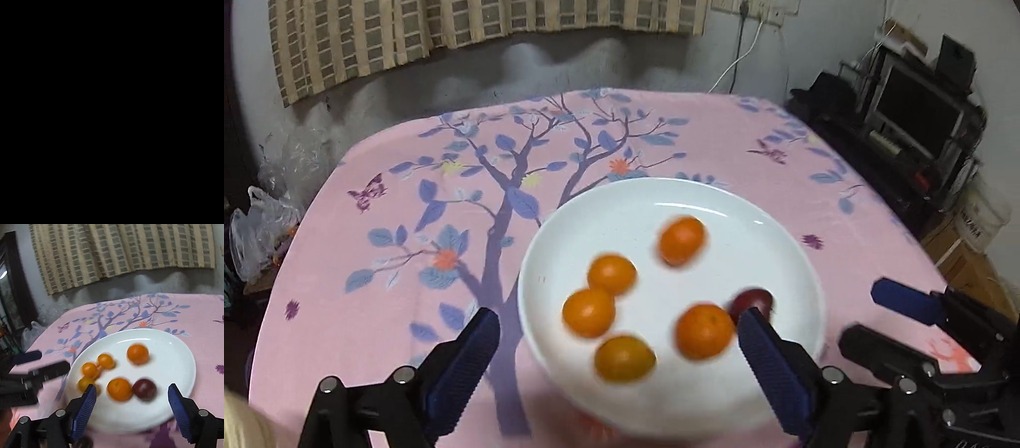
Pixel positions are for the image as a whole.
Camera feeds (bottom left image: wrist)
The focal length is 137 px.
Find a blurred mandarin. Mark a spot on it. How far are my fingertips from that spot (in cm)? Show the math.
Where the fingertips would meet: at (133, 389), depth ≈ 12.9 cm
Blurred mandarin: at (119, 389), depth ≈ 21.1 cm
Ahead = object depth − fingertip depth = 21.1 − 12.9 = 8.2 cm
Right of the fingertips ≈ -2.2 cm
Down from the fingertips ≈ 2.3 cm
Distance = √(ahead² + right² + down²) = √(8.2² + (-2.2)² + 2.3²) = 8.8 cm
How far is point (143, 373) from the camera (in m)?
0.268
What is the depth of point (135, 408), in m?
0.211
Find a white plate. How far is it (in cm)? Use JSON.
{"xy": [182, 360], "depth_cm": 25.1}
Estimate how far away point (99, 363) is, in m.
0.288
